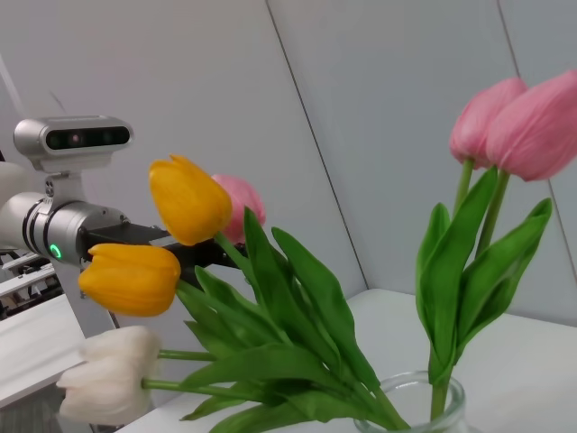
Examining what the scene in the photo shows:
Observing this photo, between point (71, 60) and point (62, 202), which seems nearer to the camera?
point (62, 202)

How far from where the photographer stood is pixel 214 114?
30.69 inches

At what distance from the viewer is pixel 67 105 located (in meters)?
0.72

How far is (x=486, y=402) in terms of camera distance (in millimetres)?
525

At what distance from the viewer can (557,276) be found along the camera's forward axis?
587 millimetres

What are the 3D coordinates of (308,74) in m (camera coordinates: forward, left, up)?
(0.793, -0.049, 0.194)

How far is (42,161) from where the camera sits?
1.666 feet

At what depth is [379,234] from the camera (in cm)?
83.4

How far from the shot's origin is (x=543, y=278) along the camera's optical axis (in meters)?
0.60

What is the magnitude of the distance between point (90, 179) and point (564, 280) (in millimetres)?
571

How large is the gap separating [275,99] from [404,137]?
197mm

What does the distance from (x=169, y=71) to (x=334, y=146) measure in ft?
0.83

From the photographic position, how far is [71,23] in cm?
71.0

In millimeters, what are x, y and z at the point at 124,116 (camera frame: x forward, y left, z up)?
(743, 197, 125)

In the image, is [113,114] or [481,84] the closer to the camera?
[481,84]

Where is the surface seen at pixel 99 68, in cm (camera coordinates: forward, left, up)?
(72.7, 22.4, 18.5)

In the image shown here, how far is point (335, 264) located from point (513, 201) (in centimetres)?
34.7

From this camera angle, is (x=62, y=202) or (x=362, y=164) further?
(x=362, y=164)

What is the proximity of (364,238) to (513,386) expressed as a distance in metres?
0.36

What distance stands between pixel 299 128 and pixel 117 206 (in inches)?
11.06

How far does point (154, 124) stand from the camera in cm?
75.5
